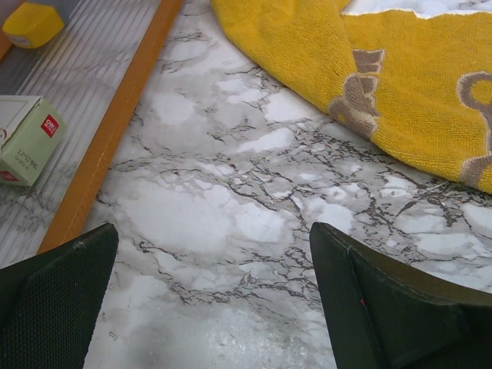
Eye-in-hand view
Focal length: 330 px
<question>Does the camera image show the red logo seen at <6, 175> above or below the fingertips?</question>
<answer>Above.</answer>
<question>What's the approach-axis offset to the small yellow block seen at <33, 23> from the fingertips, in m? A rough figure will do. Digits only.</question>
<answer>0.24</answer>
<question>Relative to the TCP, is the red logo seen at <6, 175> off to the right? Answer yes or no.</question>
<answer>No.</answer>
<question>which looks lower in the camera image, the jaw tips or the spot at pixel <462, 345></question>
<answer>The spot at pixel <462, 345>.</answer>
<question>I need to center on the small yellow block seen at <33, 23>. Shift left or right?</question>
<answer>left</answer>
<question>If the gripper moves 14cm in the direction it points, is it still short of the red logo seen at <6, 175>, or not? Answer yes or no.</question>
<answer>No.</answer>
